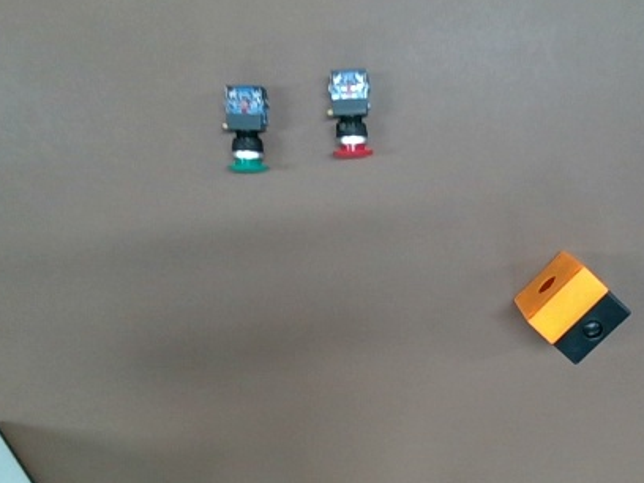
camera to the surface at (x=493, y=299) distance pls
622 mm.

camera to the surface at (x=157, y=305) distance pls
670 mm.

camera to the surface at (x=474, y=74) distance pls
581 mm.

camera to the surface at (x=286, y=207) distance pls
631 mm.

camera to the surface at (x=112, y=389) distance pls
696 mm.

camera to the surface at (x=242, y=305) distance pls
658 mm.

